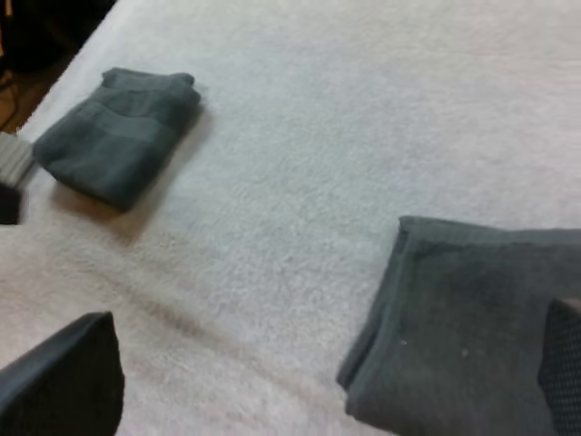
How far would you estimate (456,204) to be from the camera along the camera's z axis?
41.5cm

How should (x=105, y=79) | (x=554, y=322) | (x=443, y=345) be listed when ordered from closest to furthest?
(x=554, y=322), (x=443, y=345), (x=105, y=79)

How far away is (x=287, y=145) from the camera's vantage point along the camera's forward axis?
0.506m

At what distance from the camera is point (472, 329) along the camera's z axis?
0.368 m

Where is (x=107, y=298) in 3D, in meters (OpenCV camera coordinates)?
(-0.170, 0.064, 0.499)

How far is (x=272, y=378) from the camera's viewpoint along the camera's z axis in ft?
1.329

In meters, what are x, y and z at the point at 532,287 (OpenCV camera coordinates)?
(0.155, 0.040, 0.366)

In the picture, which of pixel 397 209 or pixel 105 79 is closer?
pixel 397 209

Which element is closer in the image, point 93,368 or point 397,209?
point 93,368

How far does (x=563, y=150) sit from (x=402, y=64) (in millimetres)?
163

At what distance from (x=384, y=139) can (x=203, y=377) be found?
243 mm

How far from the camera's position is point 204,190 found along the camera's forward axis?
1.695ft

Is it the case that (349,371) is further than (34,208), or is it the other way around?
(34,208)

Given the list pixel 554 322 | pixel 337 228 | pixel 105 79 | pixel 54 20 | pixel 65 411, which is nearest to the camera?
pixel 65 411

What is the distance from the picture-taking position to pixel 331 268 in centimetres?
43.0

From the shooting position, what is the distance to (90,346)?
0.292ft

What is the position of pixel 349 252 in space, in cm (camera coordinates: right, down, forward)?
(4.1, 2.1, 43.0)

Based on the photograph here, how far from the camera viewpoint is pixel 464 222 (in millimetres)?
406

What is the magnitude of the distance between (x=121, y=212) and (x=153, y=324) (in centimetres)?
13.4

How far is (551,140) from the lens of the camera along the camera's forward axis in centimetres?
41.0

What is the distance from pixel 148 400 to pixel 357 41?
0.372m

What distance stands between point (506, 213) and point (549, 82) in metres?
0.119

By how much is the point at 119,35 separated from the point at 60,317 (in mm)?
361
